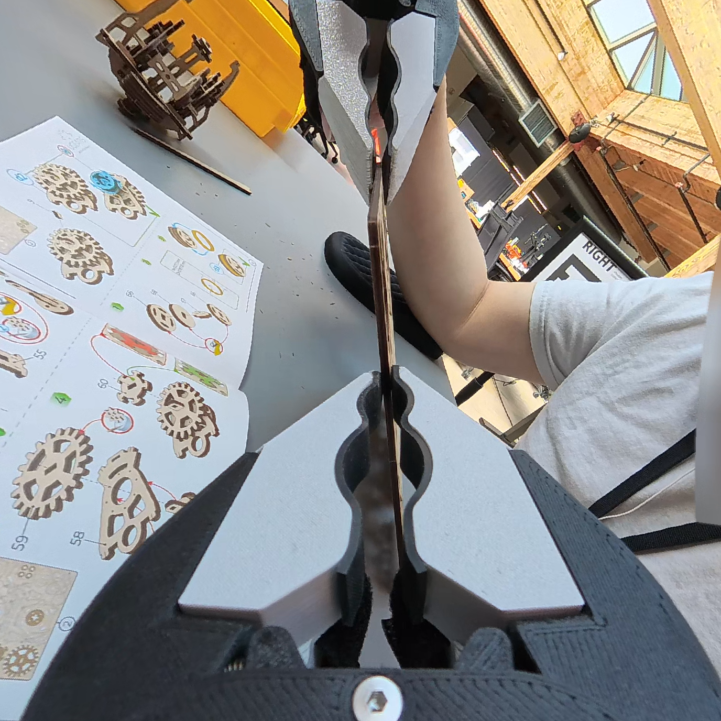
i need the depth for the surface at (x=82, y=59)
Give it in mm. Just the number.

368

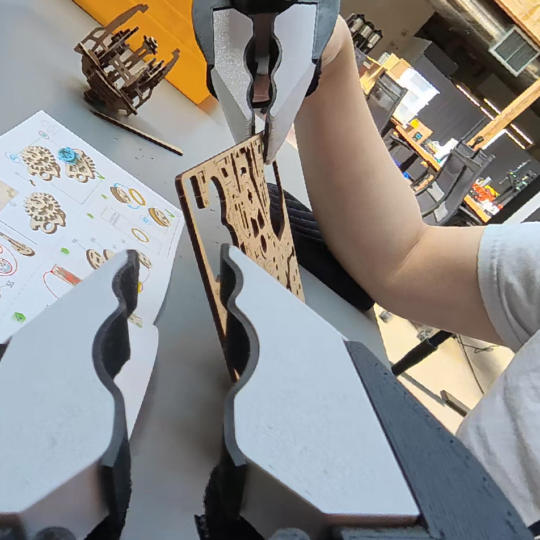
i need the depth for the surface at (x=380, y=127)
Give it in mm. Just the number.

3929

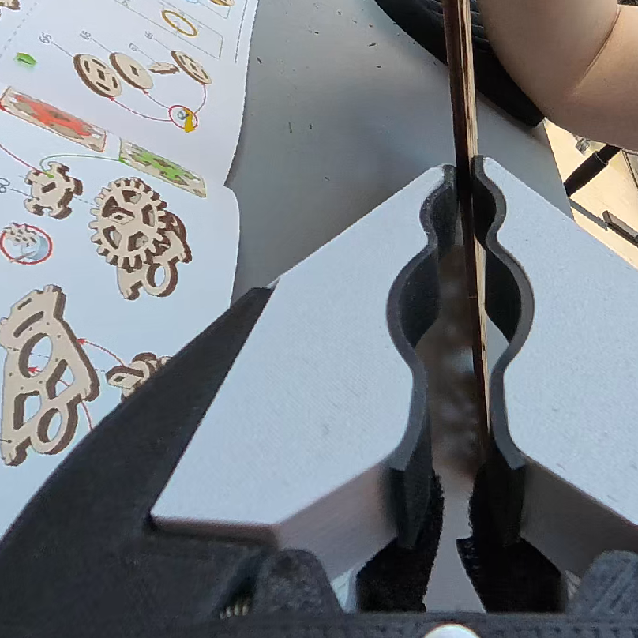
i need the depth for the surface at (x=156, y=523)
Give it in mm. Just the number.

74

